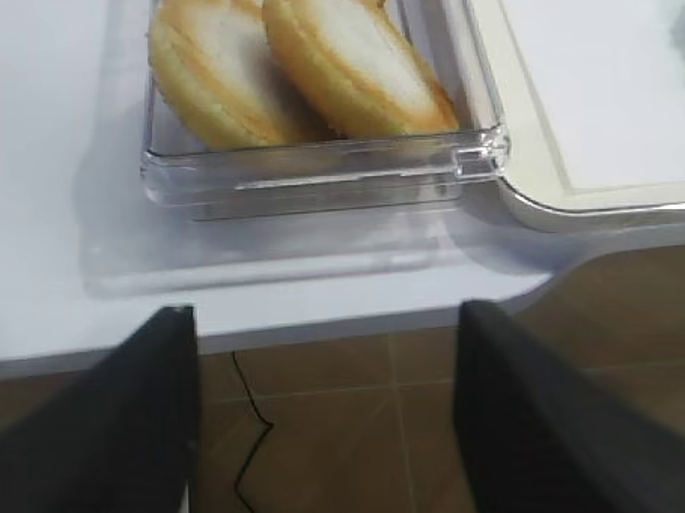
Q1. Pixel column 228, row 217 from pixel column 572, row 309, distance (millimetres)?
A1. 971 mm

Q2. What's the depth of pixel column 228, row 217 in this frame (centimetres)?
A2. 31.0 cm

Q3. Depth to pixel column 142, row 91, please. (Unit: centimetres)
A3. 35.7 cm

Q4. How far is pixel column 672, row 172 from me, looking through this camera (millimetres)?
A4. 330 mm

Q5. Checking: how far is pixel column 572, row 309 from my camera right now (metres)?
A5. 1.184 m

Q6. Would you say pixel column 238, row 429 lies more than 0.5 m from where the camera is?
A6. yes

